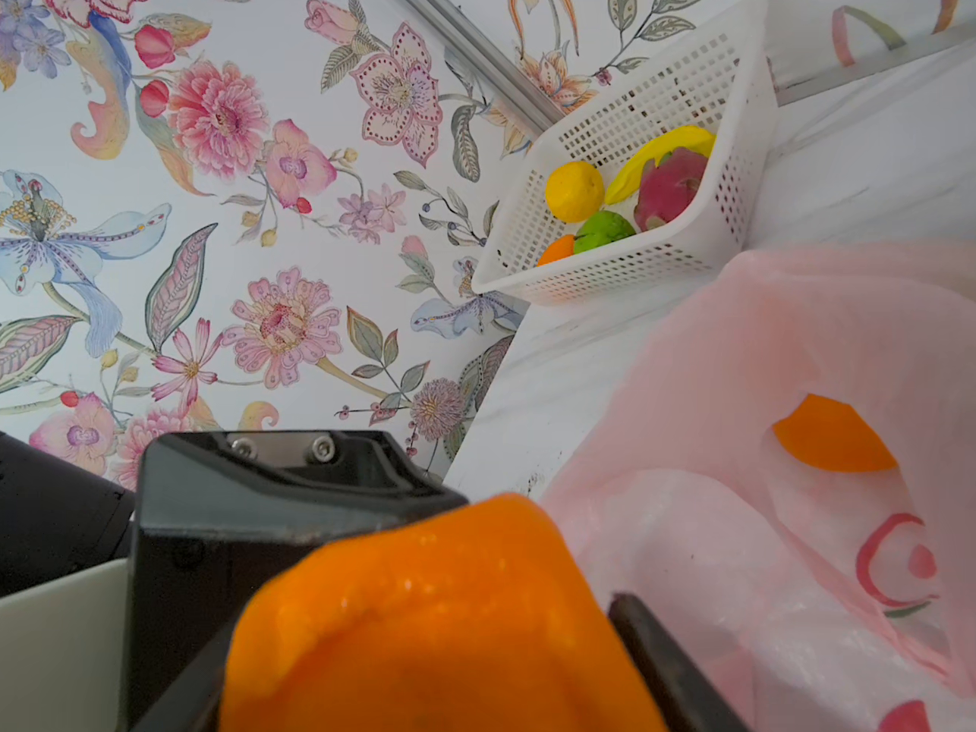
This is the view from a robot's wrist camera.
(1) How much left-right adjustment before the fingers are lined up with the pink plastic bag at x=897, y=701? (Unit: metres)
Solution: 0.228 metres to the right, approximately.
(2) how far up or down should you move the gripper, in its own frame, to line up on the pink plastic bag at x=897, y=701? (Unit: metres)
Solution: It's 0.177 metres down in the gripper's frame.
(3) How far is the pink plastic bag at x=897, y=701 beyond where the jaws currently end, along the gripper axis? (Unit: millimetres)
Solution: That'd be 92 millimetres.
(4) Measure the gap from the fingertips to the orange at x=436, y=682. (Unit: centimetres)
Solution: It measures 2.7 centimetres.
